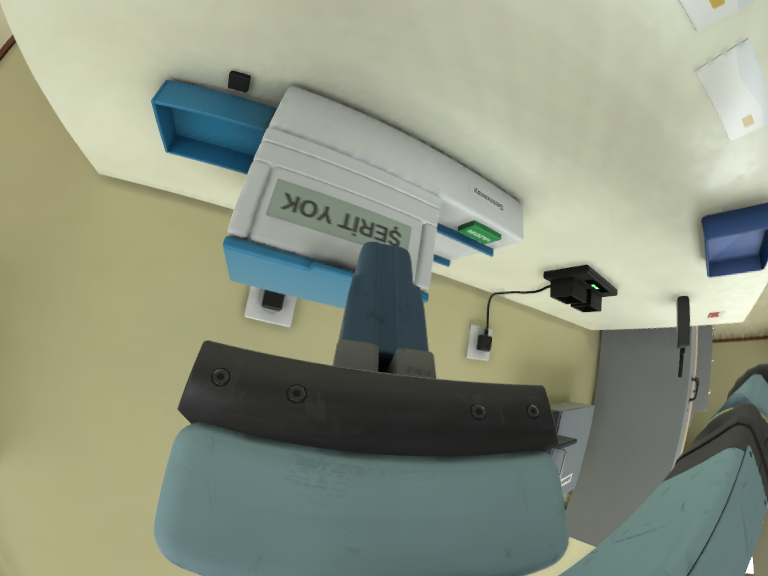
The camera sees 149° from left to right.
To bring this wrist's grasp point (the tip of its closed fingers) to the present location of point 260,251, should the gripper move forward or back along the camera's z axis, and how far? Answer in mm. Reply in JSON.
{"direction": "forward", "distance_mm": 28}

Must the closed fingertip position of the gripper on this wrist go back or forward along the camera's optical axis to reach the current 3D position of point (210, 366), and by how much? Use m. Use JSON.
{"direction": "back", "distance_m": 0.074}

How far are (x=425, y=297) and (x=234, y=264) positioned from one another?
5.57 inches

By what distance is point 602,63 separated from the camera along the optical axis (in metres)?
0.105

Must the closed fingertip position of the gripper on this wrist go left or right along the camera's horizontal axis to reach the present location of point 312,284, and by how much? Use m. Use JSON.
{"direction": "left", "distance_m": 0.051}

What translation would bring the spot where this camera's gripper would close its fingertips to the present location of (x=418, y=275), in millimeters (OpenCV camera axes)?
(28, -4, 80)

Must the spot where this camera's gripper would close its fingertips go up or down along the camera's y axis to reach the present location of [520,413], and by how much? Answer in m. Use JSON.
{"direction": "down", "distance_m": 0.038}

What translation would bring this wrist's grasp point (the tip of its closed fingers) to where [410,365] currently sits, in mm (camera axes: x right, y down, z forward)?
(10, 26, -54)

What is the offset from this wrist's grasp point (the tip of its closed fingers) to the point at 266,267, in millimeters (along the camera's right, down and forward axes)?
(-75, -9, 54)

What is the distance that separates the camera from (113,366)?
0.335m

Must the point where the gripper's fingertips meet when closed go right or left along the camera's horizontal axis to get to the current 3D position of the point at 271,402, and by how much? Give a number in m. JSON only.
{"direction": "left", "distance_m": 0.021}

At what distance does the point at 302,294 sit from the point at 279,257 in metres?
0.126

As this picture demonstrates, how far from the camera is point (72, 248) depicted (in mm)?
306

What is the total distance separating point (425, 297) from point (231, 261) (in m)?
0.141

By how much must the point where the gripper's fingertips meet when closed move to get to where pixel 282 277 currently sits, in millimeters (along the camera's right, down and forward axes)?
(-73, -3, 80)

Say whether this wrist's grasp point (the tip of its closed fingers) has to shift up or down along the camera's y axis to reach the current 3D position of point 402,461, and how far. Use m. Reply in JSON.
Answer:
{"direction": "down", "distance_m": 0.041}

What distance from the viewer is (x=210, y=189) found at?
37.7cm

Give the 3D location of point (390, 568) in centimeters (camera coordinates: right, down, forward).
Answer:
(0.1, 5.1, 3.6)

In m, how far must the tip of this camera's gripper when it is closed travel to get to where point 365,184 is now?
0.095

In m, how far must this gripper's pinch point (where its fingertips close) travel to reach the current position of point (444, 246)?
0.223
